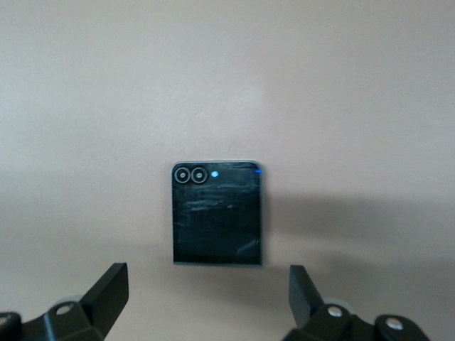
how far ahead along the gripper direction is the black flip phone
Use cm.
~6.0 centimetres
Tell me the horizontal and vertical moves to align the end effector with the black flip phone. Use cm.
right by 0.1 centimetres, up by 3.6 centimetres
